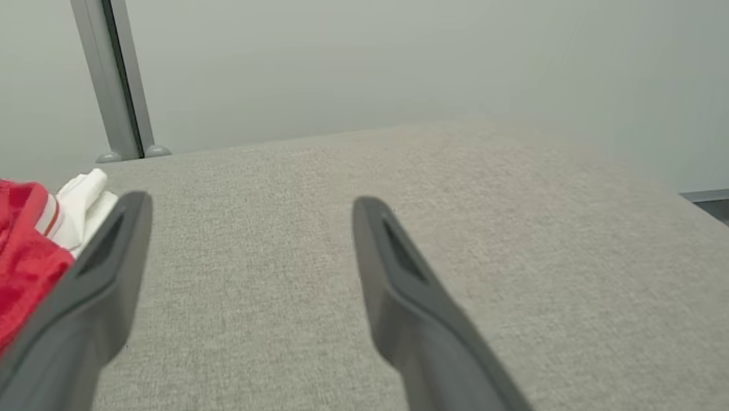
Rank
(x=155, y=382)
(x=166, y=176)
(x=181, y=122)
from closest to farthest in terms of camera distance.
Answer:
1. (x=155, y=382)
2. (x=166, y=176)
3. (x=181, y=122)

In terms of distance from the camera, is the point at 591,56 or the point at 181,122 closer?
the point at 181,122

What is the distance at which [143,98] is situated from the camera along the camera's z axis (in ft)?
2.109

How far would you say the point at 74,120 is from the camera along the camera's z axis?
630 millimetres

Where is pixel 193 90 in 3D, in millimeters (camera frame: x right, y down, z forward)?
(-228, -156, 655)

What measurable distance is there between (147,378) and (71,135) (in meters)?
0.553

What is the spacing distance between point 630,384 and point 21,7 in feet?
2.237

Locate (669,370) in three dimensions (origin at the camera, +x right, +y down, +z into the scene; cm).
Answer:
(12.6, 6.9, 24.3)

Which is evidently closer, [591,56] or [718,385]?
[718,385]

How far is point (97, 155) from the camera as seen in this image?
2.175ft

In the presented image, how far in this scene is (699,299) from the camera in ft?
0.928

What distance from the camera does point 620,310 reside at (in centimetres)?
27.2

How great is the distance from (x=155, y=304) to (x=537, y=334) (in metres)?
0.183

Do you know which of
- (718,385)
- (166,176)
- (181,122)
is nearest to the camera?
(718,385)

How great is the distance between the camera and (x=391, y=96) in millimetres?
729

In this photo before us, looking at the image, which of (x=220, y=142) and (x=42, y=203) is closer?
(x=42, y=203)

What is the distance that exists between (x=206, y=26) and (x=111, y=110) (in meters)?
0.176

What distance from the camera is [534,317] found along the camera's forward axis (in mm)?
263

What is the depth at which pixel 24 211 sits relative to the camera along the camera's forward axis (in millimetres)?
233

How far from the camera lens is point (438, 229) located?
319 mm

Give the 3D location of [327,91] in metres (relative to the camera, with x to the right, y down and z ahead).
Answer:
(-0.051, -0.158, 0.702)

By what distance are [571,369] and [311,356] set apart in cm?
11.0

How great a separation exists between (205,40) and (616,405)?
0.577 m
